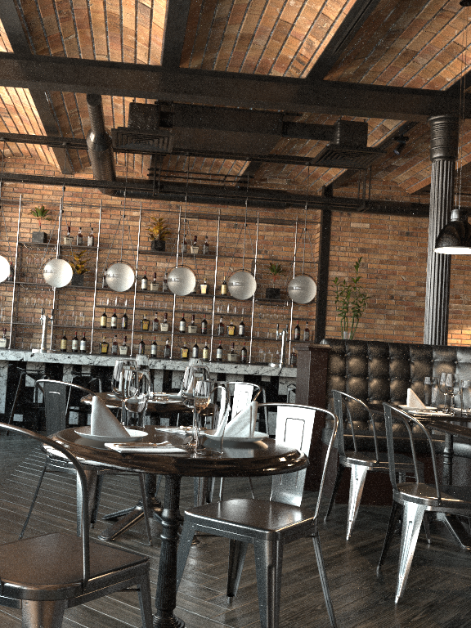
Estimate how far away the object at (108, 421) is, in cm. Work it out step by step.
Edges: (93, 396), (146, 436)
True size ≈ 21.0 cm
Size in the image = √((146 - 93)² + (436 - 396)²) = 66 px
Focal length ≈ 730 px
Distance from the camera = focal length · true size / size in the image = 730 · 21.0 / 66 = 232.3 cm
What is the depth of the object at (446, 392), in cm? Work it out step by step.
Edges: (448, 373), (446, 411)
True size ≈ 24.7 cm
Size in the image = √((448 - 446)² + (411 - 373)²) = 38 px
Distance from the camera = focal length · true size / size in the image = 730 · 24.7 / 38 = 474.5 cm
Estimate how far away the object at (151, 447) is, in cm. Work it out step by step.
Edges: (107, 447), (184, 447)
True size ≈ 22.5 cm
Size in the image = 184 - 107 = 77 px
Distance from the camera = focal length · true size / size in the image = 730 · 22.5 / 77 = 213.3 cm
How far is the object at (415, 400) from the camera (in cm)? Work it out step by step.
Edges: (406, 392), (437, 408)
True size ≈ 21.8 cm
Size in the image = √((437 - 406)² + (408 - 392)²) = 35 px
Distance from the camera = focal length · true size / size in the image = 730 · 21.8 / 35 = 454.7 cm
